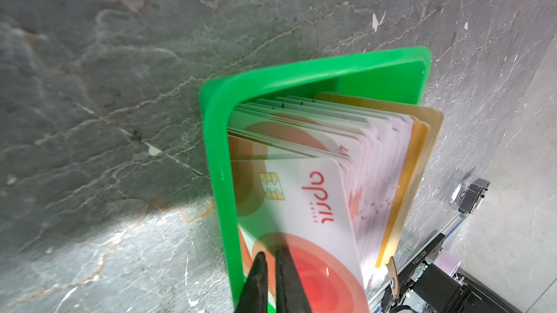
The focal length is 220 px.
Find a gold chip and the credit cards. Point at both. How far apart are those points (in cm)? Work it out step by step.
Gold chip: at (271, 187), depth ≈ 8.2 cm
Credit cards: at (377, 164), depth ≈ 8.1 cm
Gap in the image plane ≈ 4.0 cm
Depth gap = 8.2 - 8.1 = 0.1 cm
Distance = √(gap in the image plane² + depth gap²) = √(4.0² + 0.1²) = 4.0 cm
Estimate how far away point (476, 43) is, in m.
0.211
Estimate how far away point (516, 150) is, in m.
0.496
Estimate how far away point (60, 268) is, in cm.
8.1
